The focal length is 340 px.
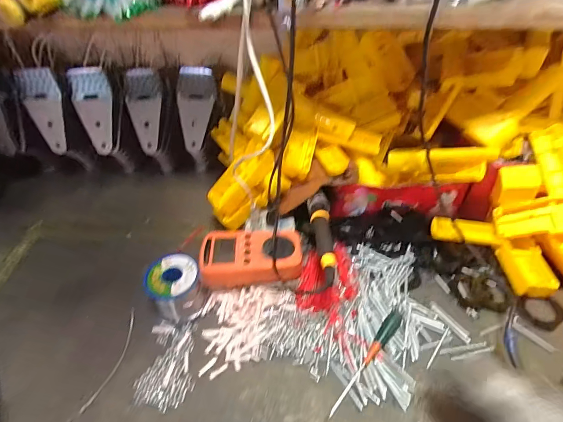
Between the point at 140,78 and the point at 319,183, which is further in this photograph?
the point at 140,78

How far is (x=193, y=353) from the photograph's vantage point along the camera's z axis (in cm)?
40.8

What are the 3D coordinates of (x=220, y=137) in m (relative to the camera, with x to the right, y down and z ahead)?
(-0.100, -0.120, 0.555)

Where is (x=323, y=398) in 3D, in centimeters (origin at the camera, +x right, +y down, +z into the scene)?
(4.6, 20.4, 37.1)

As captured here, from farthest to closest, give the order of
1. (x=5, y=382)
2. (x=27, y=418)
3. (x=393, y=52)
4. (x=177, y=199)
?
1. (x=177, y=199)
2. (x=393, y=52)
3. (x=5, y=382)
4. (x=27, y=418)

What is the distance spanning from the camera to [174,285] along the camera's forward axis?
0.408 metres

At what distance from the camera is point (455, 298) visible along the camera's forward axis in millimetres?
456

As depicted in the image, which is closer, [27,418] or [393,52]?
[27,418]

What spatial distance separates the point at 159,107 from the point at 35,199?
0.293 m

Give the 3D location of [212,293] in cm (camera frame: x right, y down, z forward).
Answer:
(-9.2, 11.1, 45.4)

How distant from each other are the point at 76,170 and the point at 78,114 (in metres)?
0.123

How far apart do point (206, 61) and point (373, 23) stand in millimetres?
393

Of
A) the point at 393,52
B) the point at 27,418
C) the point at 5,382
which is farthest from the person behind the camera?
the point at 393,52

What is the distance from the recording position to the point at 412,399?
0.369m

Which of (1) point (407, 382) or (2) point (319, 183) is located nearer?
(1) point (407, 382)

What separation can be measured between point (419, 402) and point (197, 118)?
1.742 ft

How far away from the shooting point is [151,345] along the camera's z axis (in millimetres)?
415

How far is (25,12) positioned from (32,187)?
0.415m

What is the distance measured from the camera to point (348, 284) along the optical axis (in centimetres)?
44.8

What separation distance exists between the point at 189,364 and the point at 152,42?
0.554 m

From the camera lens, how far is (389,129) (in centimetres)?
56.0

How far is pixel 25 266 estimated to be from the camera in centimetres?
52.0

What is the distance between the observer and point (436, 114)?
53.1 cm
